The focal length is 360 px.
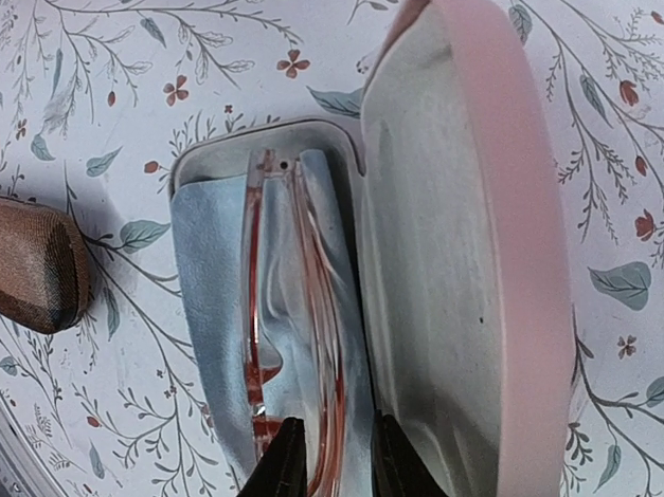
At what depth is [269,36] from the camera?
0.430ft

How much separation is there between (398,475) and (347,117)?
11.4 centimetres

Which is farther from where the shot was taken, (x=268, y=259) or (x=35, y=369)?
(x=35, y=369)

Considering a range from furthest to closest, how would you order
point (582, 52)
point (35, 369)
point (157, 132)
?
point (35, 369) > point (157, 132) > point (582, 52)

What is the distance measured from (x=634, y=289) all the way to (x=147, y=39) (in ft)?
0.808

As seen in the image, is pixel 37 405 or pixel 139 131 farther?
pixel 37 405

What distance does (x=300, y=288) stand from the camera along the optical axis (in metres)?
0.108

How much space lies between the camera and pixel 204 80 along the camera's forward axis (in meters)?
0.137

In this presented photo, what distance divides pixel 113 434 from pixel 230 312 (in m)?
0.120

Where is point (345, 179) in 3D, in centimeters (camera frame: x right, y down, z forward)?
(0.5, -2.3, 11.7)

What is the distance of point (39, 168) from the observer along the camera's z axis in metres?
0.159

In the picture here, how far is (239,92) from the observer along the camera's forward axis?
0.134 metres

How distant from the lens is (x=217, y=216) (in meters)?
0.126

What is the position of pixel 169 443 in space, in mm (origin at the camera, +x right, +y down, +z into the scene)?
(-81, 97, 150)

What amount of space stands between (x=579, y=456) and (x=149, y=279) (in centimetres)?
20.7

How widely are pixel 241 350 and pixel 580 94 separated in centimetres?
16.2

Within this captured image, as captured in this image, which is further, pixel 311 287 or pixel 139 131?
pixel 139 131

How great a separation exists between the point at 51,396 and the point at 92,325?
0.254 ft

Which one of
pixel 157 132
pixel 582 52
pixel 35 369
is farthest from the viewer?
pixel 35 369

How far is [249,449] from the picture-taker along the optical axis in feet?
0.394

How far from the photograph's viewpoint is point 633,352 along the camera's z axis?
0.109m

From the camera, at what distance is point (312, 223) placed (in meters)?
0.110

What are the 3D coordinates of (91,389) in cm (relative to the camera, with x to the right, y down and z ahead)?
(-13.2, 7.8, 15.8)
